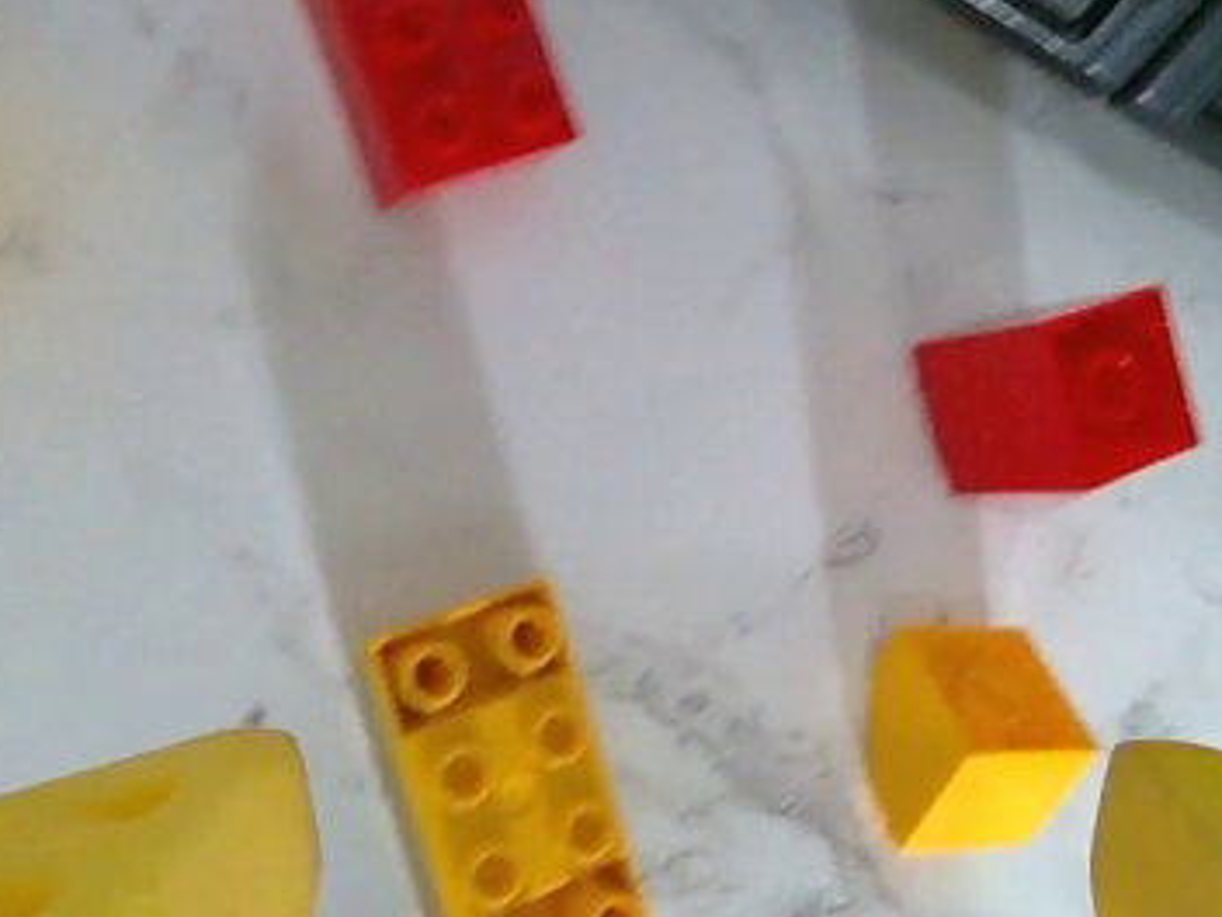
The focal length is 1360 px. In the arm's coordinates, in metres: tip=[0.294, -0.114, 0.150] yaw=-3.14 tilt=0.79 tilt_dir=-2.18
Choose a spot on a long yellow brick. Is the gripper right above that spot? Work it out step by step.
Long yellow brick: pixel (508, 800)
Where the gripper would land: (276, 647)
Offset right in the picture ≈ 0.032 m
Offset up in the picture ≈ -0.023 m
Picture right, in the arm's axes = (cos(yaw), sin(yaw)) = (cos(-3.14), sin(-3.14)) = (-1.000, -0.002)
Picture up, in the arm's axes = (-sin(yaw), cos(yaw)) = (0.002, -1.000)
Move = offset right * picture right + offset up * picture up = 0.032 * (-1.000, -0.002) + (-0.023) * (0.002, -1.000) = (-0.032, 0.023) m
New position = tip + move = (0.294, -0.114) + (-0.032, 0.023) = (0.262, -0.091) m
Length of the move = sqrt((-0.032)^2 + 0.023^2) = 0.039 m
Lined up (within 0.02 m)? 0.039 >= 0.02, so no
